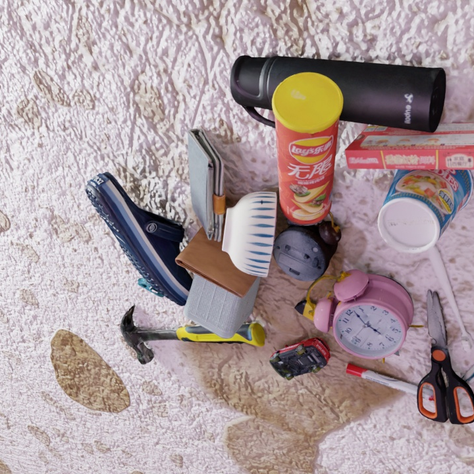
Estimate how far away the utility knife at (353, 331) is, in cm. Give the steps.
Opposite edges: (299, 313), (398, 318)
True size parallel to the image plane ~ 15.2 cm
Size in the image = sqrt((398 - 299)**2 + (318 - 313)**2) = 99 px
Focal length ~ 600 px
Distance from the camera = focal length * true size / size in the image = 600 * 15.2 / 99 = 92.1 cm
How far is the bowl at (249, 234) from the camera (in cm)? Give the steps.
Opposite edges: (257, 191), (247, 274)
True size parallel to the image plane ~ 11.2 cm
Size in the image = sqrt((257 - 247)**2 + (274 - 191)**2) = 84 px
Distance from the camera = focal length * true size / size in the image = 600 * 11.2 / 84 = 80.0 cm
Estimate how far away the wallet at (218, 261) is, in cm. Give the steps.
Opposite edges: (188, 243), (247, 291)
True size parallel to the image plane ~ 11.2 cm
Size in the image = sqrt((247 - 188)**2 + (291 - 243)**2) = 76 px
Distance from the camera = focal length * true size / size in the image = 600 * 11.2 / 76 = 88.4 cm
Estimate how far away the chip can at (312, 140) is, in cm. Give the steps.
Opposite edges: (306, 72), (306, 225)
True size parallel to the image plane ~ 17.7 cm
Size in the image = 225 - 72 = 153 px
Distance from the camera = focal length * true size / size in the image = 600 * 17.7 / 153 = 69.4 cm
